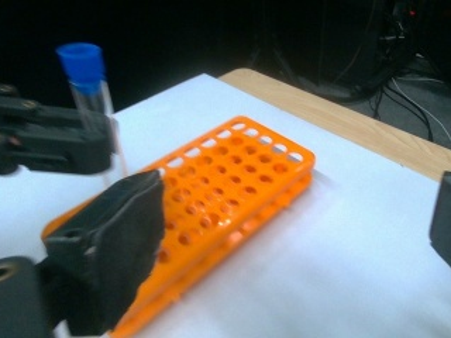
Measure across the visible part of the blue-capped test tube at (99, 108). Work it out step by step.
True size: about 1.5 cm
Opposite edges: (81, 115), (111, 104)
Apparent size = sqrt((111 - 81)^2 + (115 - 104)^2) = 32 px
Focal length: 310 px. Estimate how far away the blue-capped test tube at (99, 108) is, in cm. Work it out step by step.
Distance = focal length * true size / apparent size = 310 * 1.5 / 32 = 14.5 cm
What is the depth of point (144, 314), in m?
0.235
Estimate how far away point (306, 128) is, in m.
0.441
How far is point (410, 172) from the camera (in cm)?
36.7
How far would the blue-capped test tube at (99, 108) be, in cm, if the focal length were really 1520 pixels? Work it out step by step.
Distance = focal length * true size / apparent size = 1520 * 1.5 / 32 = 71.2 cm
